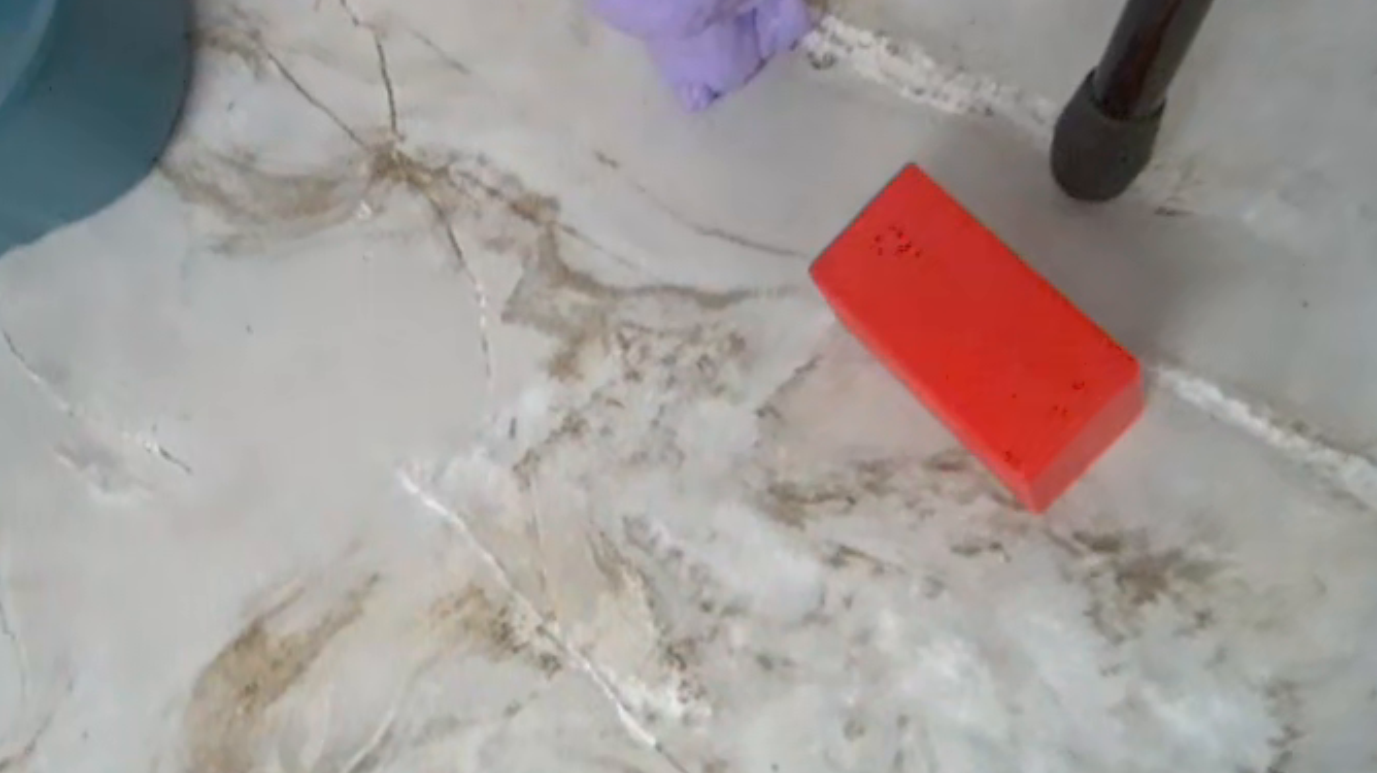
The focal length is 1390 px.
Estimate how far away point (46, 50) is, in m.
0.330
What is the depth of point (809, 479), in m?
0.286
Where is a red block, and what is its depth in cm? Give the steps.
Position in the image: (932, 289)
Edge pixels: (859, 217), (1101, 450)
Size in pixels = sqrt((1101 - 859)**2 + (450 - 217)**2) = 336 px
Physical size ~ 5.9 cm
Depth = focal length * physical size / size in pixels = 1390 * 5.9 / 336 = 24.4 cm
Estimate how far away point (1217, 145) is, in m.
0.271
